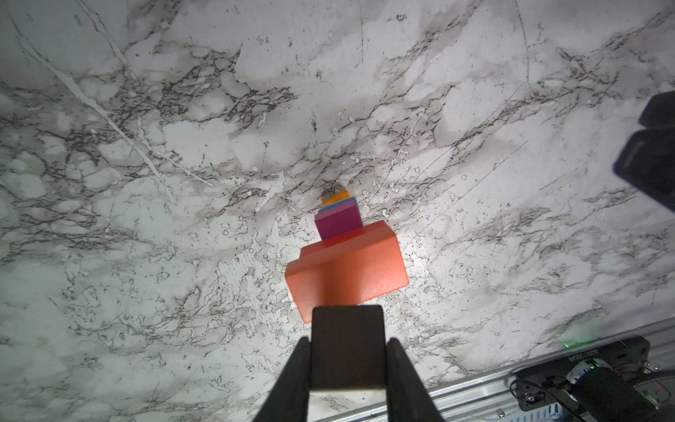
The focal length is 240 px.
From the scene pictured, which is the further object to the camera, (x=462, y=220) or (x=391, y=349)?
(x=462, y=220)

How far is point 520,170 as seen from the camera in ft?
0.853

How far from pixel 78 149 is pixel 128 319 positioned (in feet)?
0.559

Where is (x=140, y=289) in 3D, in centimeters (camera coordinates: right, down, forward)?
(-22.3, 7.3, 25.4)

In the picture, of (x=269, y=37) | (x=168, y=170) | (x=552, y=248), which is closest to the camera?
(x=269, y=37)

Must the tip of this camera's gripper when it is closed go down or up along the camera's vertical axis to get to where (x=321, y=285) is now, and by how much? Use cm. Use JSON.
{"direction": "up", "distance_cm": 1.8}

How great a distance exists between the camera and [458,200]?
0.263 meters

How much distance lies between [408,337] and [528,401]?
21.8 centimetres

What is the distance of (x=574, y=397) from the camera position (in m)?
0.348

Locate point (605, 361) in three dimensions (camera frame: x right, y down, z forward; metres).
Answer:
(0.378, 0.198, 0.344)

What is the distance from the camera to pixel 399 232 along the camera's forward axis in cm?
26.7

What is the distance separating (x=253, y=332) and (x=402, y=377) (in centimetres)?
26.1

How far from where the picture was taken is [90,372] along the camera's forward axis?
275 millimetres

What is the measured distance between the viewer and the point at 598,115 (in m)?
0.252

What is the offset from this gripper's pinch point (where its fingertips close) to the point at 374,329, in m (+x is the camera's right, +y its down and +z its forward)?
(0.011, -0.009, 0.001)

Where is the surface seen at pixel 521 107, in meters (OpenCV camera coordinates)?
(0.178, -0.105, 0.241)

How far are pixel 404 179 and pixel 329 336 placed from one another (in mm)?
188

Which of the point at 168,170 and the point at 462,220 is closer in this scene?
the point at 168,170

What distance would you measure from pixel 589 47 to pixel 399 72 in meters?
0.191

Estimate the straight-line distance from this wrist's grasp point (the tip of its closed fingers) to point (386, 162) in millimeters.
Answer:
186

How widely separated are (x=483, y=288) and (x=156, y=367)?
0.410 m

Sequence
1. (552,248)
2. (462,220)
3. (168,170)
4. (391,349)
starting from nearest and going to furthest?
(391,349) < (168,170) < (462,220) < (552,248)

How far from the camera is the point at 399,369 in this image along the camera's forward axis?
0.247 ft

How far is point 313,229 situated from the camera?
25.6 cm

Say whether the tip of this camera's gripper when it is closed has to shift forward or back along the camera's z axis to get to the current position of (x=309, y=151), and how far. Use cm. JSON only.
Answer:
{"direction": "forward", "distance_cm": 13.8}

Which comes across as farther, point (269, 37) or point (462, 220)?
point (462, 220)

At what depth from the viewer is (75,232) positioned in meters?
0.231
